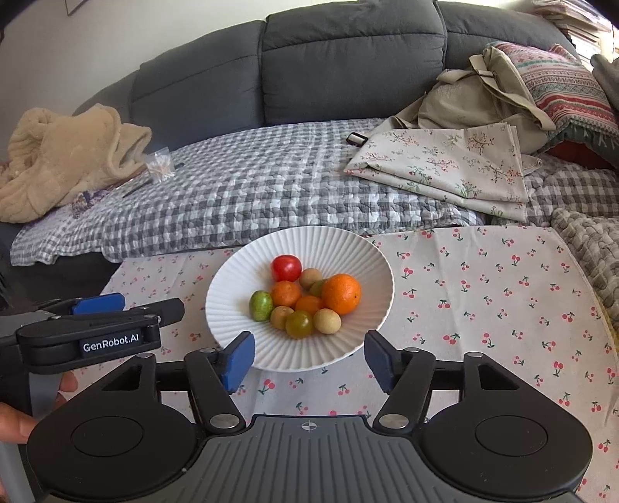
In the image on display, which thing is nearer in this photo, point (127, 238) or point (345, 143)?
point (127, 238)

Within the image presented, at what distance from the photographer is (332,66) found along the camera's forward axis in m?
0.703

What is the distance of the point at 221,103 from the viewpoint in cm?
83.2

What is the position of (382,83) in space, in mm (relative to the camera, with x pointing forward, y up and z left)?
(681, 521, -203)

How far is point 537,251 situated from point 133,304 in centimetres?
63.1

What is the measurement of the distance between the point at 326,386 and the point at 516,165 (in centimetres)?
45.4

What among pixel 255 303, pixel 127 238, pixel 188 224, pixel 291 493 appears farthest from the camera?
pixel 127 238

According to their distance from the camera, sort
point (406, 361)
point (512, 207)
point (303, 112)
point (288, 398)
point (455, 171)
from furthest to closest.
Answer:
point (303, 112) > point (455, 171) > point (512, 207) > point (288, 398) > point (406, 361)

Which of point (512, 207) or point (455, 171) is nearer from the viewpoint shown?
point (512, 207)

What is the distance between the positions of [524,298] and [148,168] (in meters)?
0.812

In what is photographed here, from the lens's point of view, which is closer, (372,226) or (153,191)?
(372,226)

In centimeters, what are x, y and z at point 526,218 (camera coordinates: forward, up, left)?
(35.2, 7.6, -33.6)

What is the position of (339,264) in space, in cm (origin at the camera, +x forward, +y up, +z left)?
(36.7, 0.3, -3.7)

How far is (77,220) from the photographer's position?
0.696 metres

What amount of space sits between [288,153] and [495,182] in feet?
1.372

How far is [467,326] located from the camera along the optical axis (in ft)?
0.928

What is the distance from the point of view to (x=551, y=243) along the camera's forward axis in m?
0.304

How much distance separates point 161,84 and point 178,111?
179mm

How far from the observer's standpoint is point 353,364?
285mm

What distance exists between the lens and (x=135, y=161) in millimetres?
896

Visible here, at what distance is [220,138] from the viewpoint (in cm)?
83.1

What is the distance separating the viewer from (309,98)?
76.1 centimetres

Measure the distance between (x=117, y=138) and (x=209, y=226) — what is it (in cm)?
78.3
